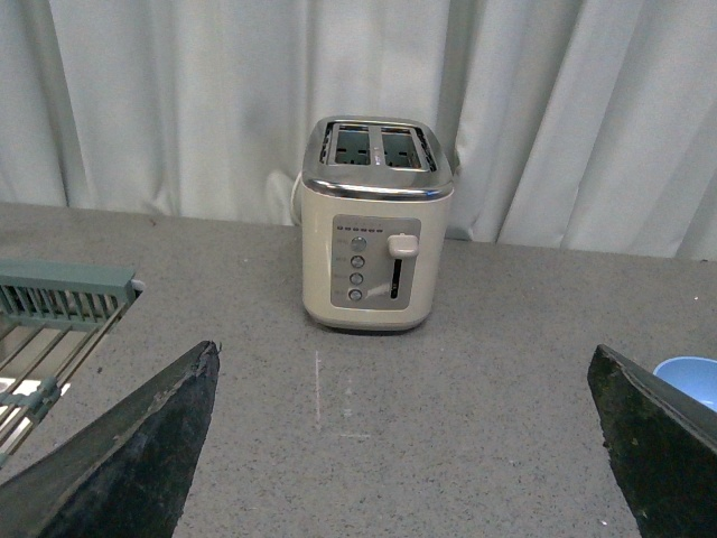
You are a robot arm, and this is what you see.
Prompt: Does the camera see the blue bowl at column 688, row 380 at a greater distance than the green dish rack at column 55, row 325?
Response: No.

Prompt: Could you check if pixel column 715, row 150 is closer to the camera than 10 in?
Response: No.

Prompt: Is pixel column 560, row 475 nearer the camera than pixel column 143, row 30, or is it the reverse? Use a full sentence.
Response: Comparing how far pixel column 560, row 475 and pixel column 143, row 30 are from the camera, the nearer is pixel column 560, row 475.

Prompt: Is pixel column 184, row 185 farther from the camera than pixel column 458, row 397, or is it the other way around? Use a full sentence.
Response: In this photo, of pixel column 184, row 185 and pixel column 458, row 397, the more distant one is pixel column 184, row 185.

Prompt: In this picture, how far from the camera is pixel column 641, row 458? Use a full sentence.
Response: The distance from the camera to pixel column 641, row 458 comes out to 3.2 in.

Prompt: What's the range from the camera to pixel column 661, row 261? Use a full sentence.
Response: Pixel column 661, row 261 lies at roughly 27.4 in from the camera.

